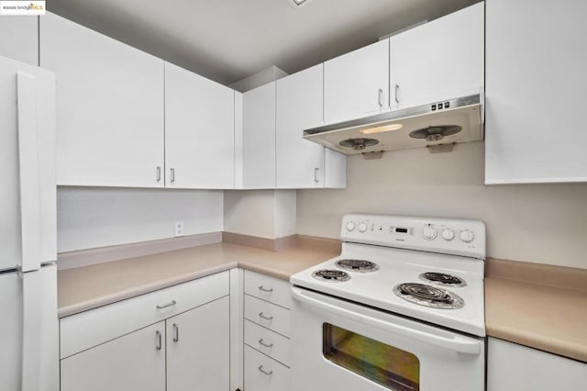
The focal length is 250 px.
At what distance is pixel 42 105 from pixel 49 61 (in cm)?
53

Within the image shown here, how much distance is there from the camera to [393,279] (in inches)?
49.4

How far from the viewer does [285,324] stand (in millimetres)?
1367

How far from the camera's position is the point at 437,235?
137 centimetres

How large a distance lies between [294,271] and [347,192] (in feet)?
2.39

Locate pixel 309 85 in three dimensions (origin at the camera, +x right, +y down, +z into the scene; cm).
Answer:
(10, -70, 159)

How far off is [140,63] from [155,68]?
0.25 ft

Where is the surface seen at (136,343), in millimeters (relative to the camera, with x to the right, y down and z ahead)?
(-734, 691, 1156)

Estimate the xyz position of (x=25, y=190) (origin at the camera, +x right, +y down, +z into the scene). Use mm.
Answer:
(-821, -15, 759)

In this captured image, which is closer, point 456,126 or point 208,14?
point 456,126

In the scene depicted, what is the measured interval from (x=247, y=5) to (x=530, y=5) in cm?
124

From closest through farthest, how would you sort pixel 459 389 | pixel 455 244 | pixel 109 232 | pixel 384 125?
pixel 459 389 → pixel 384 125 → pixel 455 244 → pixel 109 232

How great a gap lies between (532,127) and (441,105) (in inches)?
15.1

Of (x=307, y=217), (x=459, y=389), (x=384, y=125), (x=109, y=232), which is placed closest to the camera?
(x=459, y=389)

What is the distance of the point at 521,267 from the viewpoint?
1.23 metres

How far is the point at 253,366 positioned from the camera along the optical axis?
151cm

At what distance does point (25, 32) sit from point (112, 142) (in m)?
0.52

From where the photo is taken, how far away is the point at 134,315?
3.78 ft

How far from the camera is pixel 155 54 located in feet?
5.88

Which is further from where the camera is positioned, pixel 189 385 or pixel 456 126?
pixel 189 385

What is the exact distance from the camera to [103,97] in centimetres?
127

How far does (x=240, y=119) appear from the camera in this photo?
6.42ft

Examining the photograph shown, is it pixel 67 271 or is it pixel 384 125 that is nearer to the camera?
pixel 384 125
